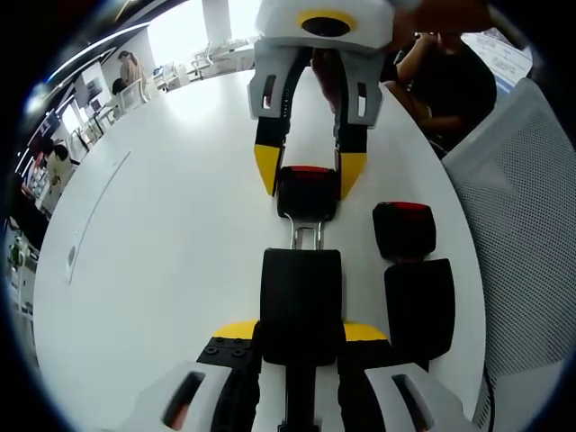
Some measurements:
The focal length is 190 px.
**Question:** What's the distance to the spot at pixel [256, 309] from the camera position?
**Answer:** 127 millimetres

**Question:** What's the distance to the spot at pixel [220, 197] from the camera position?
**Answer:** 176 millimetres

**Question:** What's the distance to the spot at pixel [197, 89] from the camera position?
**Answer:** 390 millimetres

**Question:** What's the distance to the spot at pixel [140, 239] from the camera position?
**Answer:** 156 millimetres

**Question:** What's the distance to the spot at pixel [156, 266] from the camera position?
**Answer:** 142 millimetres

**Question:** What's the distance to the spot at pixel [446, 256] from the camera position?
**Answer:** 141 millimetres

